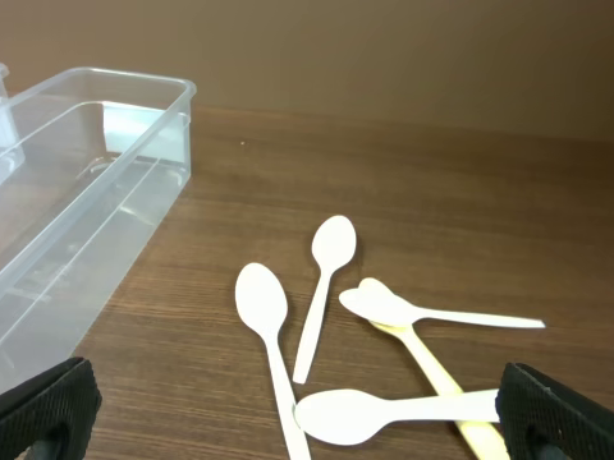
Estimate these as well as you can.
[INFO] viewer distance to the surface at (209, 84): 0.576 metres
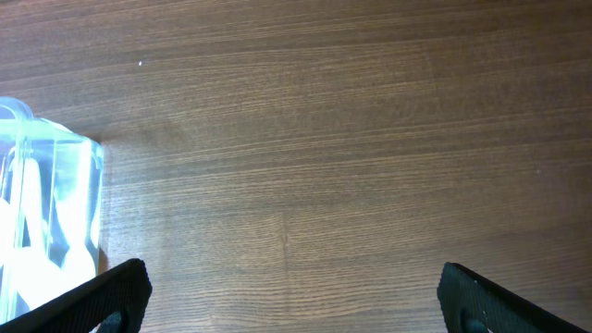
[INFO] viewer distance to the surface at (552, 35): 0.307 metres
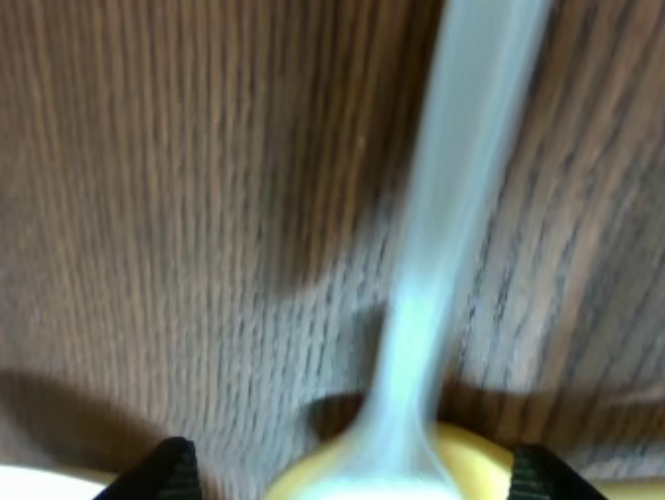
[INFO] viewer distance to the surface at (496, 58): 0.078 metres
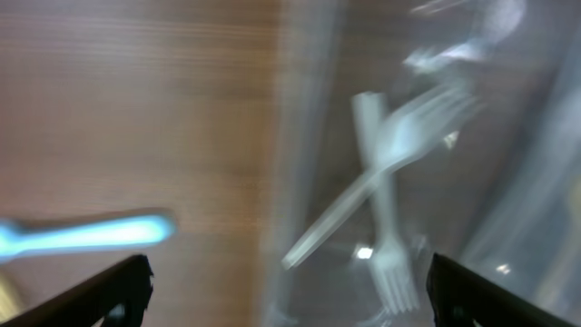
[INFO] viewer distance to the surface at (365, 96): 0.196 metres
